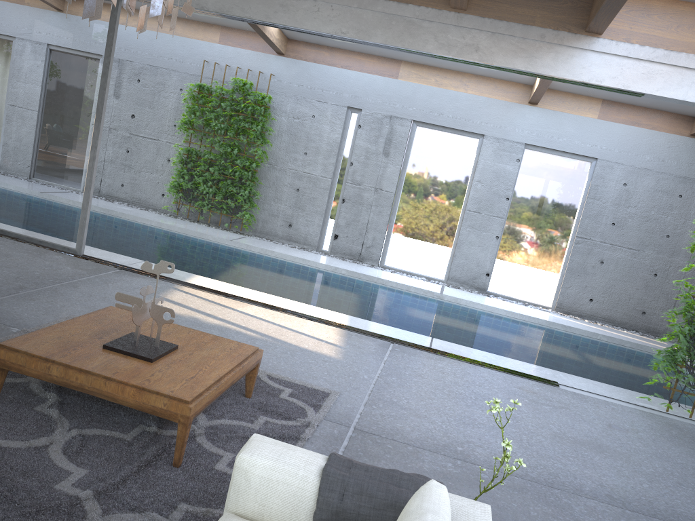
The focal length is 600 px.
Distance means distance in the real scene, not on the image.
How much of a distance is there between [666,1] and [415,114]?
495 centimetres

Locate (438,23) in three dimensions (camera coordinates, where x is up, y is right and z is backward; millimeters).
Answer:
(2141, 818, -5431)

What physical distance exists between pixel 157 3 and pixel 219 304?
3.88 meters

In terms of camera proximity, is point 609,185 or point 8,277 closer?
point 8,277

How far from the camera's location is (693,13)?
5.01 meters

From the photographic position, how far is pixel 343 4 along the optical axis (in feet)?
18.2

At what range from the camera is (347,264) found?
31.8ft

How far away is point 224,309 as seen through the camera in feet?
18.8

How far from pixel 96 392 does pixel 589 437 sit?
352cm

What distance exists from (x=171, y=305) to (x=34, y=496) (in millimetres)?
3089

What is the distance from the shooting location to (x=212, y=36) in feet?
33.9

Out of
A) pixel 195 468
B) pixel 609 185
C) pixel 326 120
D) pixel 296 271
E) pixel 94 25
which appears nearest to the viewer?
pixel 195 468

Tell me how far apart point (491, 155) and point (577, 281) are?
2426 mm

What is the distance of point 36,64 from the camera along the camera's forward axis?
6395 millimetres

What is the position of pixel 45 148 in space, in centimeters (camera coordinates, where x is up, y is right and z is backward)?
(120, -326, -649)

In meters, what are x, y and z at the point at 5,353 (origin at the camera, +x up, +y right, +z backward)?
(-0.47, -1.71, -3.01)

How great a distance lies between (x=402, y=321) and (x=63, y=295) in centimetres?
367

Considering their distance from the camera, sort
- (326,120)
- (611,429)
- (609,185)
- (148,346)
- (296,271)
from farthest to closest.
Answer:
(326,120), (609,185), (296,271), (611,429), (148,346)

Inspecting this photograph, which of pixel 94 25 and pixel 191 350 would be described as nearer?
pixel 191 350

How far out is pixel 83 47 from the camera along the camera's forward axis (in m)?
6.27

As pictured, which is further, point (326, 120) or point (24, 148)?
point (326, 120)

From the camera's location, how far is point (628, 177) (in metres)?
9.23

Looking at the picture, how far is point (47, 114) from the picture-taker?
6.44 metres
